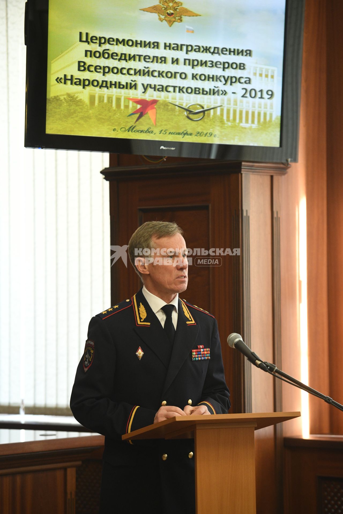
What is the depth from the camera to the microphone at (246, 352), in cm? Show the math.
Edge pixels: (227, 337), (267, 368)
Real size across the view ≈ 14.3 cm
Size in pixels = √((267 - 227)² + (368 - 337)²) = 51 px
Focal length ≈ 1910 px
Distance = focal length · real size / size in pixels = 1910 · 14.3 / 51 = 535.5 cm
